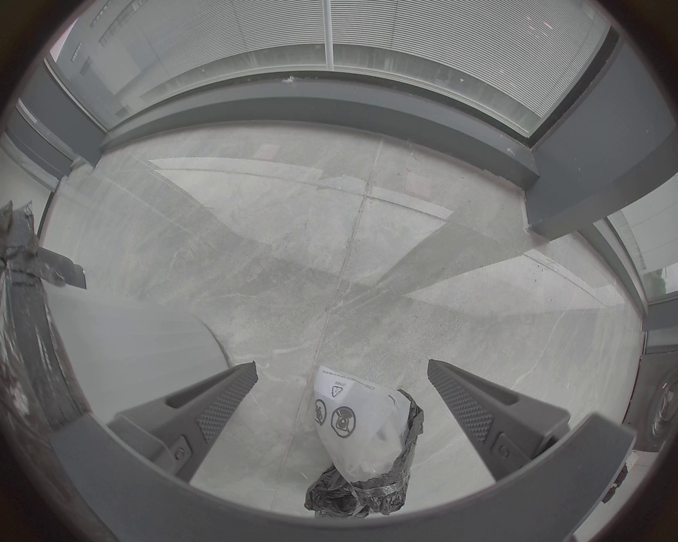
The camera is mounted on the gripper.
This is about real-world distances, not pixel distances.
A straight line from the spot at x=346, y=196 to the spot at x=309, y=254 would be 3 in long.
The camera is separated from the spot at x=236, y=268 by 8 in.
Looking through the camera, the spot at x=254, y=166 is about 9 in away.
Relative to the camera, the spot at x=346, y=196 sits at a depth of 9 in.
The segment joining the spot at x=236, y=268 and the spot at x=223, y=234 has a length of 2 in.
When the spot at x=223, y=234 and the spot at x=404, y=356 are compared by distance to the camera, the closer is the spot at x=404, y=356.
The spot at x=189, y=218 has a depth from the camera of 9 in.
